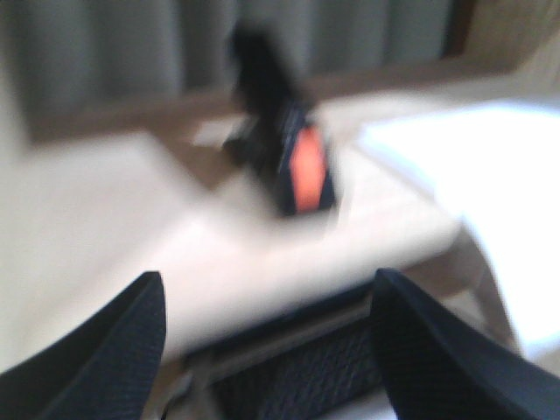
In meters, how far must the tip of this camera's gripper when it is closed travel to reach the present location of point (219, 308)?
0.12

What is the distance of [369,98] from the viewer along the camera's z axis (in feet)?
1.60

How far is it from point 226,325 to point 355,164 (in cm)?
18.4

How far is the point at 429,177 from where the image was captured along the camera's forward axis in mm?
342

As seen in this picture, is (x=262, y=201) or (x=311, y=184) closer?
(x=311, y=184)

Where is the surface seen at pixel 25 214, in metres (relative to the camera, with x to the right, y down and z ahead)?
(-0.167, 0.017, 0.296)

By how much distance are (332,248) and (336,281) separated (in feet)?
0.08

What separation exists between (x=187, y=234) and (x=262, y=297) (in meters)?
0.07

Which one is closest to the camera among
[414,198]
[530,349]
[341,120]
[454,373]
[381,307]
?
[454,373]

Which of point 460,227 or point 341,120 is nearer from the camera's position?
point 460,227

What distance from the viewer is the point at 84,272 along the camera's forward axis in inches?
9.93

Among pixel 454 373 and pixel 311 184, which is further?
pixel 311 184

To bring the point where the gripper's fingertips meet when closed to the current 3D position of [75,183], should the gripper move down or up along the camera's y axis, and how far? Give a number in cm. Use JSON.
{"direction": "up", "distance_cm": 3.5}

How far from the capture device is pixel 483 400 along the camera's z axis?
0.07 metres

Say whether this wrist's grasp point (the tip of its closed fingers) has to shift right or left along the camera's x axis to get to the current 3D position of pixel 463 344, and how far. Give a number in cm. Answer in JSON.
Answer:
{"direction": "right", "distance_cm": 3.7}

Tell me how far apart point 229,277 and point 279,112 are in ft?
0.35

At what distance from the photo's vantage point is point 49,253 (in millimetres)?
265

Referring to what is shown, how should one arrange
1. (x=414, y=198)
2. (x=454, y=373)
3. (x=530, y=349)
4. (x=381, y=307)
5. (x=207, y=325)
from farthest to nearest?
(x=414, y=198) → (x=530, y=349) → (x=207, y=325) → (x=381, y=307) → (x=454, y=373)

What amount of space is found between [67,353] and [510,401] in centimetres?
7.5

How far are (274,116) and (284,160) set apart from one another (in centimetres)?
3.6

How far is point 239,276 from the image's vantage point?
0.25 meters

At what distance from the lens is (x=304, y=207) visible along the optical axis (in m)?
0.27

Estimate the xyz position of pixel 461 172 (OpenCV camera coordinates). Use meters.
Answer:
(0.154, -0.014, 0.348)

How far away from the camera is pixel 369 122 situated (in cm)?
42.6

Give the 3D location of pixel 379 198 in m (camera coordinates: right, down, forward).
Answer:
(0.081, 0.006, 0.317)

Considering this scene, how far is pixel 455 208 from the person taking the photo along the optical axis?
12.12 inches

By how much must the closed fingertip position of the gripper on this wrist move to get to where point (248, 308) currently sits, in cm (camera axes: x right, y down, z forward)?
(-1.2, 3.4, 11.2)
